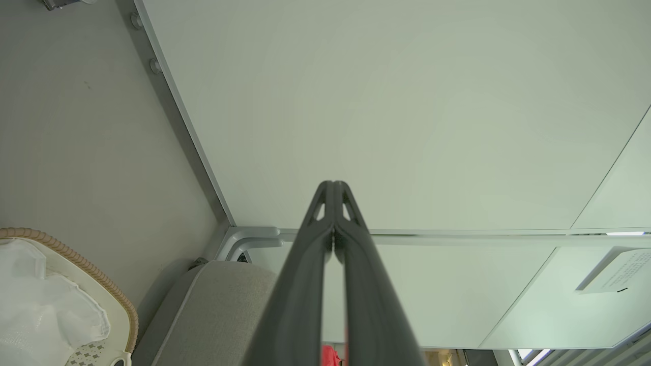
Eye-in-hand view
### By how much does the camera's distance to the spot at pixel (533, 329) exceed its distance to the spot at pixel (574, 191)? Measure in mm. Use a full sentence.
The spot at pixel (533, 329) is farther from the camera than the spot at pixel (574, 191) by 500 mm.

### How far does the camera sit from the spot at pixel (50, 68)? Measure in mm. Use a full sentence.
The z-distance from the camera to the spot at pixel (50, 68) is 377 mm.

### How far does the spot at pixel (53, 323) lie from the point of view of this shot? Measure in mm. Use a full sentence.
The estimated depth of the spot at pixel (53, 323) from the camera is 336 mm.

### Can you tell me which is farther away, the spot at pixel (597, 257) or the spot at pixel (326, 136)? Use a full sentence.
In this photo, of the spot at pixel (597, 257) and the spot at pixel (326, 136), the more distant one is the spot at pixel (597, 257).

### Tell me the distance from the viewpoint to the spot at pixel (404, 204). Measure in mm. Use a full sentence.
The spot at pixel (404, 204) appears at a camera distance of 743 mm.

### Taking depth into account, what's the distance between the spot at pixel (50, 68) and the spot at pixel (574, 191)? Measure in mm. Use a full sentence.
The distance from the spot at pixel (50, 68) to the spot at pixel (574, 191) is 1144 mm.

